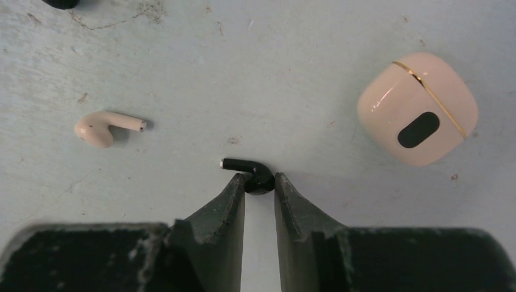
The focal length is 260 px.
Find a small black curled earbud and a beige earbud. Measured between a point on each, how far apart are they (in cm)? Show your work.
Small black curled earbud: pixel (258, 185), depth ~ 14.4 cm
Beige earbud: pixel (92, 131), depth ~ 12.6 cm
Gap across the image ~ 8.6 cm
Depth gap = 14.4 - 12.6 = 1.8 cm
Total distance = sqrt(gap across the image**2 + depth gap**2) = sqrt(8.6**2 + 1.8**2) = 8.8 cm
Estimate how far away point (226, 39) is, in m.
0.121
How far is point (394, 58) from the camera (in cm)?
12.7
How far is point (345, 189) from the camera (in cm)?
15.8
